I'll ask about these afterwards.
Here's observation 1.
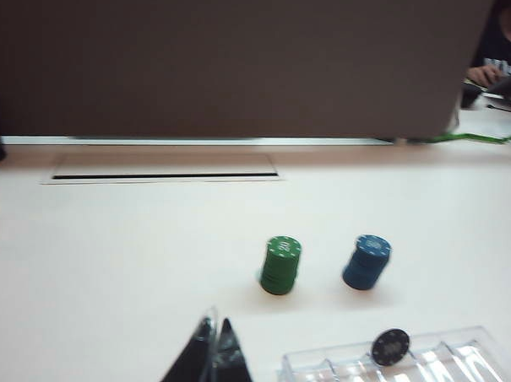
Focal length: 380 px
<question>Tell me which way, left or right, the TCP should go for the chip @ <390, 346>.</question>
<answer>right</answer>
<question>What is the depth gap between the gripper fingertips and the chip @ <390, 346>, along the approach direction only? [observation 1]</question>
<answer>16.7 centimetres</answer>
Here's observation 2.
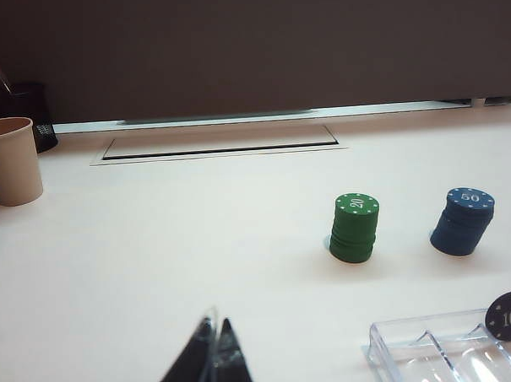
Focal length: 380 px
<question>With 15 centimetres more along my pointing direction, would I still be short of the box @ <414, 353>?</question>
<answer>no</answer>
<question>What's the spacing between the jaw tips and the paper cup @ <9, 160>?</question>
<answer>44.0 centimetres</answer>
